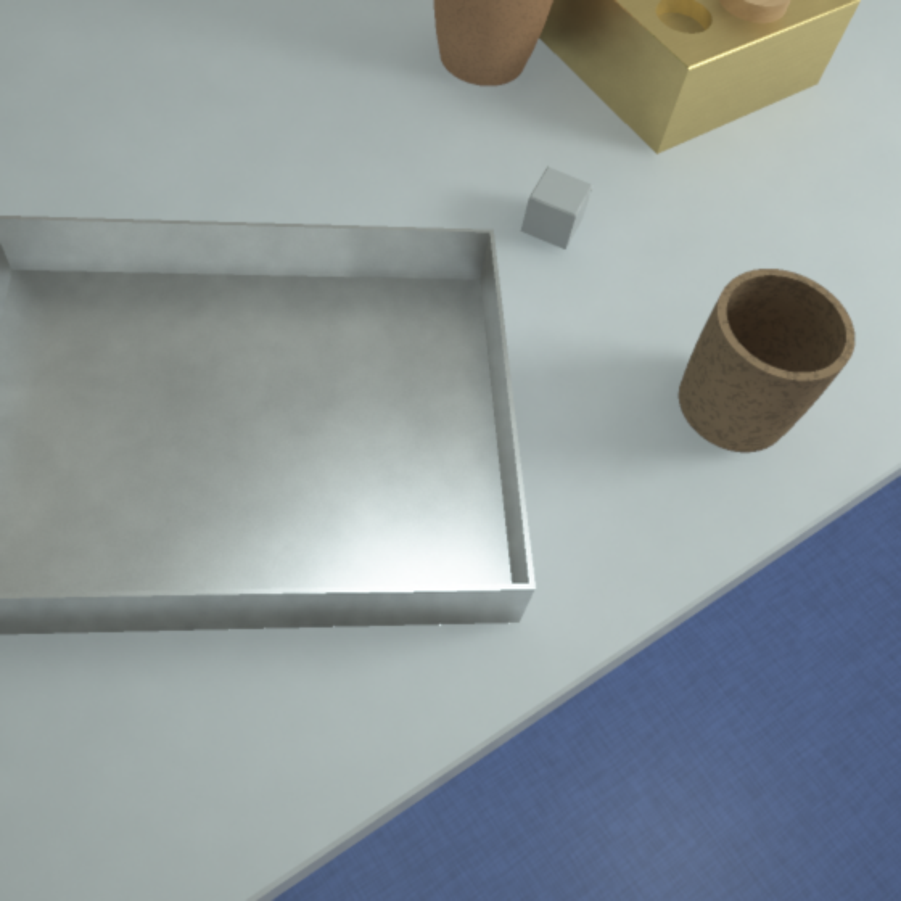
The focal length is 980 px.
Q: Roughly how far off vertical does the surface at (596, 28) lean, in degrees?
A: around 0°
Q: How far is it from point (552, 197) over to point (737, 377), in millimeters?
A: around 154 mm
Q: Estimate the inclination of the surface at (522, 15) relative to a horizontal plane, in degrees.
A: around 85°
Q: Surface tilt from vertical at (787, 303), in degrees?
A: around 1°
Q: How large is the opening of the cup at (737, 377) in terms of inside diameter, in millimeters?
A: around 56 mm
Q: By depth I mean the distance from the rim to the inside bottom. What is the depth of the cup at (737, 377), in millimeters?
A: around 61 mm
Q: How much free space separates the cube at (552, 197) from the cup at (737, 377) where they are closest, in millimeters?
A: around 96 mm
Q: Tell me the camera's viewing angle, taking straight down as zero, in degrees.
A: around 31°
